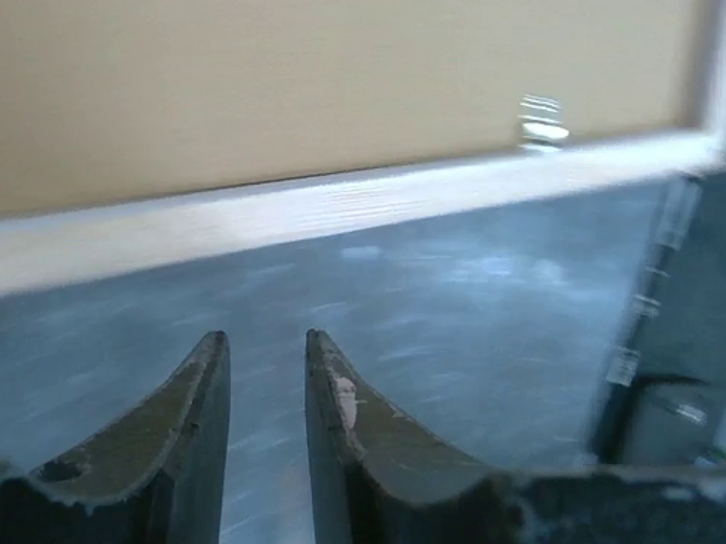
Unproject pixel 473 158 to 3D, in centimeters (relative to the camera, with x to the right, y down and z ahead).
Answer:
(3.7, -3.9, 22.9)

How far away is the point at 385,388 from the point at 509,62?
12.5 centimetres

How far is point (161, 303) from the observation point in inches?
7.20

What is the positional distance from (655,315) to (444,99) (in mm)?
175

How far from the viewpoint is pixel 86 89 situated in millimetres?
154

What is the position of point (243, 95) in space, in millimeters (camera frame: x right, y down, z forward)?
(-34, -50, 178)

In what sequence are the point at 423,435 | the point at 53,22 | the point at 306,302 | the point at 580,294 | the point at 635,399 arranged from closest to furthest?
the point at 423,435, the point at 53,22, the point at 306,302, the point at 580,294, the point at 635,399

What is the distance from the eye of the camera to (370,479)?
0.068 meters

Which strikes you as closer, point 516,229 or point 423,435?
point 423,435

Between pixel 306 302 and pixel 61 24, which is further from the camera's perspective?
pixel 306 302

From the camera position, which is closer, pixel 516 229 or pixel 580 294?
pixel 516 229

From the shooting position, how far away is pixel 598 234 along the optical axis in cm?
28.6

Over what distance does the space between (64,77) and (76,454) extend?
0.109 metres

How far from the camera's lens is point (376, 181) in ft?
0.673

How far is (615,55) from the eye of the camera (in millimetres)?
258

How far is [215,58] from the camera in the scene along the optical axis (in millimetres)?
170

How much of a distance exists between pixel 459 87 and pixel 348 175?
0.173ft

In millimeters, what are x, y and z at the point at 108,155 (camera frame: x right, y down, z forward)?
(-67, -31, 162)

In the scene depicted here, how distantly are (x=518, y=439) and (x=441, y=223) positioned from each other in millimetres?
120

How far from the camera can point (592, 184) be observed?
0.260 m

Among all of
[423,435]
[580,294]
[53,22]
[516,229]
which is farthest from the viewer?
[580,294]

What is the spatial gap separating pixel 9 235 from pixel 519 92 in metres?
0.177

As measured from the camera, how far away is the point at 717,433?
1.253 feet
